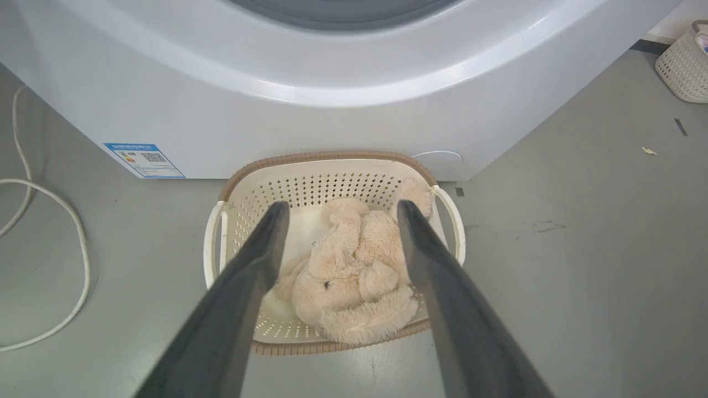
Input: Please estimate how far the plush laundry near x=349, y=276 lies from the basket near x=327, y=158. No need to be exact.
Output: 160 mm
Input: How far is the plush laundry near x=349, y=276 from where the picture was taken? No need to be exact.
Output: 339 mm
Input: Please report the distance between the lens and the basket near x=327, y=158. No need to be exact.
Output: 377 mm
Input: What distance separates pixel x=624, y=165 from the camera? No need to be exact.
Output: 653 mm
